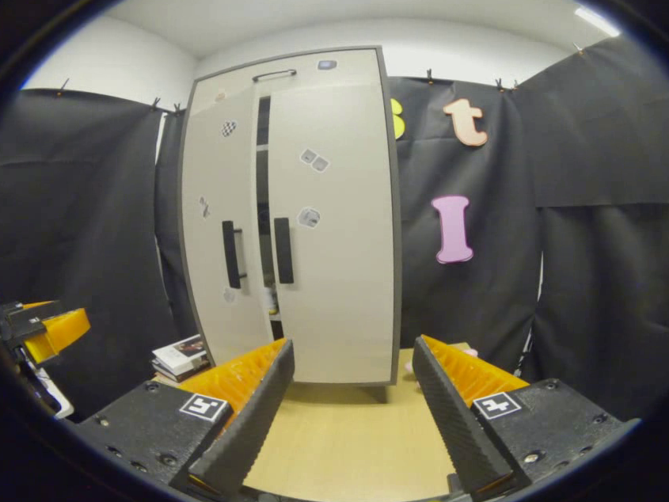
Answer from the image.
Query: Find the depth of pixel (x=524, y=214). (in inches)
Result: about 35.0 in
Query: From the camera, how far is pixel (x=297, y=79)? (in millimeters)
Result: about 497 mm
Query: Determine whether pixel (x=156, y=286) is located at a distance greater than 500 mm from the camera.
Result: yep
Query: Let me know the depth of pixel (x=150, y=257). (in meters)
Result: about 1.149 m
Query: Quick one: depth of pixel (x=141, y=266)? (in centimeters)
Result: about 108.4 cm
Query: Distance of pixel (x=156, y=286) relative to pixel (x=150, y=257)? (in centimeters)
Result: about 18.7 cm
